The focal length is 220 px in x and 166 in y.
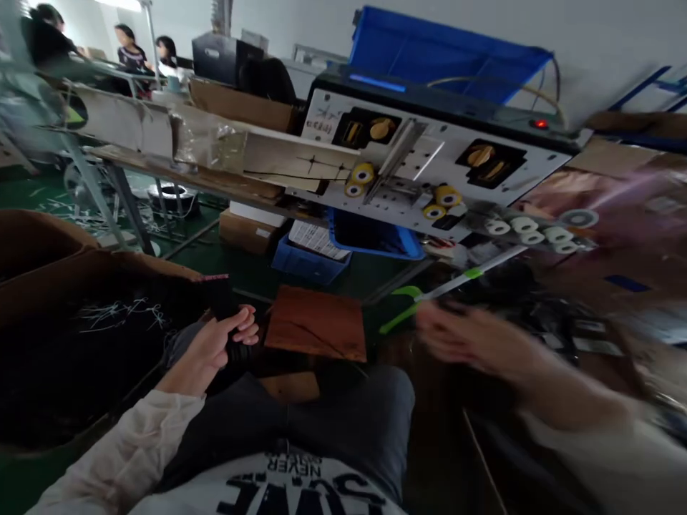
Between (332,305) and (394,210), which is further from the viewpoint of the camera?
(332,305)

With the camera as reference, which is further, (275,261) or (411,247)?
(275,261)

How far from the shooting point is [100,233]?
3.613ft

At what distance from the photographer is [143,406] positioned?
0.703 feet

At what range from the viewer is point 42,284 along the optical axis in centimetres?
52.6

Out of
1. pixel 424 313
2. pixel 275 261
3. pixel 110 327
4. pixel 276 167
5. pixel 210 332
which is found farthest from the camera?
pixel 275 261

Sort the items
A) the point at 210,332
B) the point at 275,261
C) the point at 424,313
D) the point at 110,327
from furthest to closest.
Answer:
1. the point at 275,261
2. the point at 110,327
3. the point at 210,332
4. the point at 424,313

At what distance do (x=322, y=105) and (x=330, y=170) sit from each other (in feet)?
0.435

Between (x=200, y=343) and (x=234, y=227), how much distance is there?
3.503 feet

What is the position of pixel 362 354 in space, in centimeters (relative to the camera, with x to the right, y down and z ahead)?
(4.5, 33.4, 60.5)

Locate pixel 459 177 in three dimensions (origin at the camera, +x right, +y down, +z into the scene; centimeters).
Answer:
(20.7, -19.5, 47.4)

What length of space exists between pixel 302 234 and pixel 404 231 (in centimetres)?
61.4

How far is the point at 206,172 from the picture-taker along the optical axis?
55.4cm

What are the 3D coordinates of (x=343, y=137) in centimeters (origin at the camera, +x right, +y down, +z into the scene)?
(-0.4, -28.7, 42.0)

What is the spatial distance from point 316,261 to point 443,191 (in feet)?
2.962

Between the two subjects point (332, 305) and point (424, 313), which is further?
point (332, 305)

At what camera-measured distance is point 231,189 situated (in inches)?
21.84

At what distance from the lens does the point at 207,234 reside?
4.516 feet

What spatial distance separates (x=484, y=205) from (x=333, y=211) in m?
0.308

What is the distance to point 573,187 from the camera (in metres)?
2.251

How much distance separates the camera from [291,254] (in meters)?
1.271

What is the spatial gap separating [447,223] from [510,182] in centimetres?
13.1

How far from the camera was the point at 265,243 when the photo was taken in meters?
1.266
